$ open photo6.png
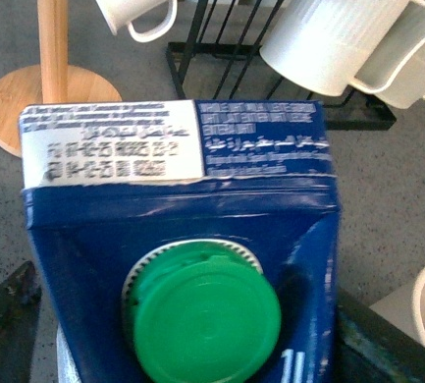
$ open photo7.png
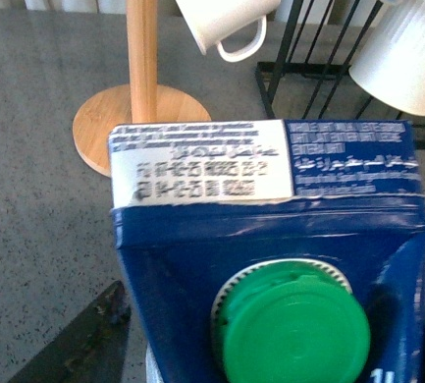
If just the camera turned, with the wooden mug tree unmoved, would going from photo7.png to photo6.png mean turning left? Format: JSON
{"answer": "no"}
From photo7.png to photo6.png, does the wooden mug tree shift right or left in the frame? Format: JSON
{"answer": "left"}
